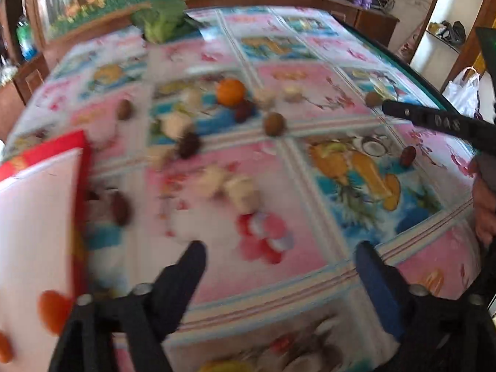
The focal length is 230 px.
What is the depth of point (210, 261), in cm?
14.2
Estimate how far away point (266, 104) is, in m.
0.228
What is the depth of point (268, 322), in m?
0.122
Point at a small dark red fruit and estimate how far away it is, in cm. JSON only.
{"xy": [407, 156], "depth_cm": 21.3}
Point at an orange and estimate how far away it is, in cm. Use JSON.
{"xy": [230, 92], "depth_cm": 21.5}
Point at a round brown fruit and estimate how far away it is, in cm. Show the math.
Location: (274, 124)
Endpoints: (274, 112), (274, 137)
Size in pixels = 137 - 112 = 25 px
Actual size ≈ 2.4 cm
Distance = focal length · actual size / size in pixels = 230 · 2.4 / 25 = 22.1 cm
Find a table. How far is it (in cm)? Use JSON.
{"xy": [319, 274], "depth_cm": 14.5}
